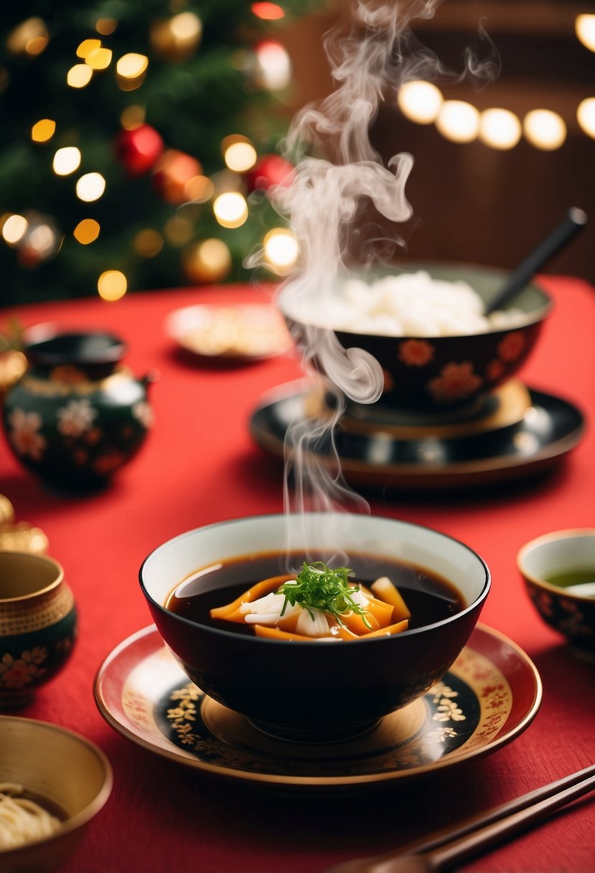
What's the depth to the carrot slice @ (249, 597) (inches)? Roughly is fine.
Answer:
approx. 26 inches
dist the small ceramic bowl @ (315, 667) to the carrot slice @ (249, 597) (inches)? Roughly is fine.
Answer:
approx. 3 inches
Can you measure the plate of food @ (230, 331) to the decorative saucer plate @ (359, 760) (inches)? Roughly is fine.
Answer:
approx. 23 inches
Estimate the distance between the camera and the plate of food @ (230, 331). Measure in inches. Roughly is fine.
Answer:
approx. 45 inches
